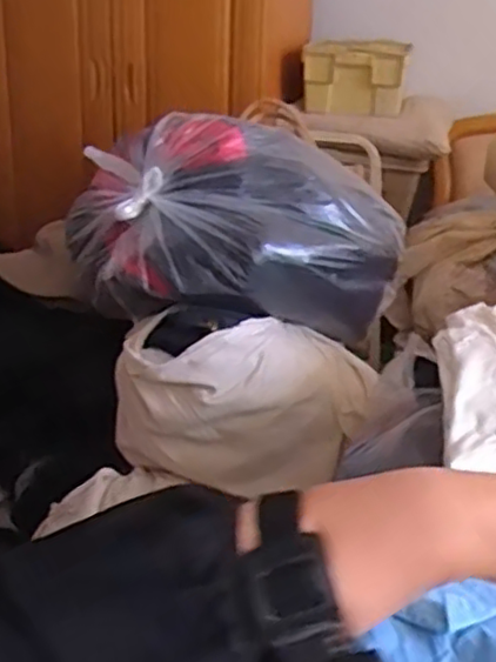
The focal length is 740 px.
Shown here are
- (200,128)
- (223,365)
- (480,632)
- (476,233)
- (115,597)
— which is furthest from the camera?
(476,233)

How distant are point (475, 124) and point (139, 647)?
2.229 metres

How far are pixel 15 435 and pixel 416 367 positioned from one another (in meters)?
0.862

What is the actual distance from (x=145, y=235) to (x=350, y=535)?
842mm

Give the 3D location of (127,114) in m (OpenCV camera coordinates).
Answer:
(-0.325, -0.586, 1.984)

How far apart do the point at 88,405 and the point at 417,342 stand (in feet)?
2.354

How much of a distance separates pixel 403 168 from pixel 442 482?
5.463ft

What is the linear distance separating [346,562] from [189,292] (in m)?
0.781

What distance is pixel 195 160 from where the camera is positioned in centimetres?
112.6

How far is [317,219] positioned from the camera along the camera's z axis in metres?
1.094

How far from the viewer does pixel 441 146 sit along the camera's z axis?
6.109 ft

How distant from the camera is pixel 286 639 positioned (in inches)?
12.82

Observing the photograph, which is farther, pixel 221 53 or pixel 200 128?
pixel 221 53

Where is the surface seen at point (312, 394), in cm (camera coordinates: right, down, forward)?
(8.8, 8.5, 101.8)

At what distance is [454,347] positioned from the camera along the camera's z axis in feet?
2.772

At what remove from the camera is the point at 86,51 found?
2042 millimetres

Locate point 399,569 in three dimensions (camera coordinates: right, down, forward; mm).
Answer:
(64, 101, 320)

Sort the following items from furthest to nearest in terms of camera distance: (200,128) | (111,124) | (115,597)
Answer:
(111,124) → (200,128) → (115,597)

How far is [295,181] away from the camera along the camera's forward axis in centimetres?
112.0

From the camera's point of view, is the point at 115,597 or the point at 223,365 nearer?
the point at 115,597

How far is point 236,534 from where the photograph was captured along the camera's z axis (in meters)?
0.333

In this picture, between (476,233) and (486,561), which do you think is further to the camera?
(476,233)

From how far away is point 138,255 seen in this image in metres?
1.127
